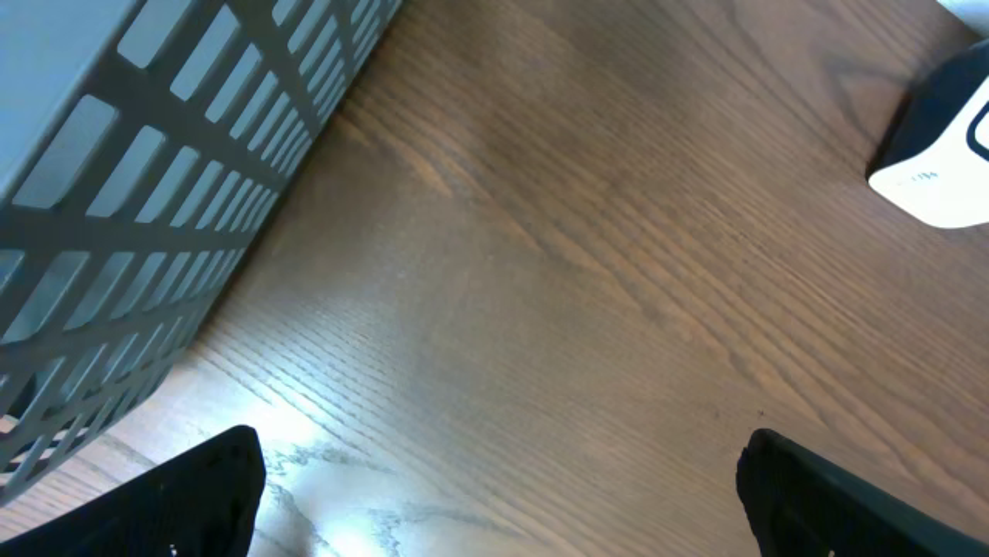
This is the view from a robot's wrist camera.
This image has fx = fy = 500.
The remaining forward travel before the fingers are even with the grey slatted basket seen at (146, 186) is 7.0 cm.
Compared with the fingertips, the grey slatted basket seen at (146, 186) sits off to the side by 10.1 cm left.
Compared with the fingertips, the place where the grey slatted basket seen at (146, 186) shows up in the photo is higher.
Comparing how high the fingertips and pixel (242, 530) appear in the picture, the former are higher.
